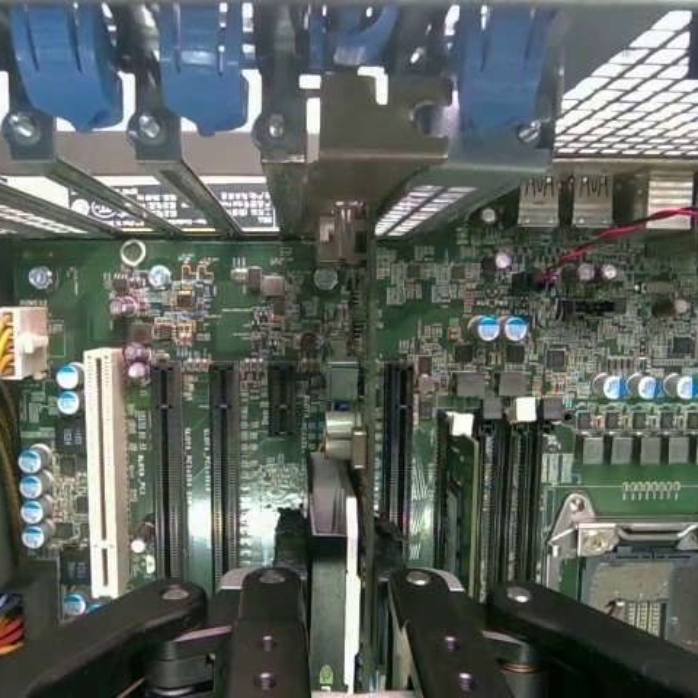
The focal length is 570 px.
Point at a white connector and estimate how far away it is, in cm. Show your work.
Location: (28, 345)
Endpoints: (14, 308), (17, 380)
Size in the image = √((17 - 14)² + (380 - 308)²) = 72 px
Physical size ≈ 2.3 cm
Distance = focal length × physical size / size in the image = 570 × 2.3 / 72 = 18.2 cm
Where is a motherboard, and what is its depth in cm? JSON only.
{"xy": [564, 429], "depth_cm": 20.7}
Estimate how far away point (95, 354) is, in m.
0.190
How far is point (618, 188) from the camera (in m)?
0.184
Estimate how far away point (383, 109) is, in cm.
9.0
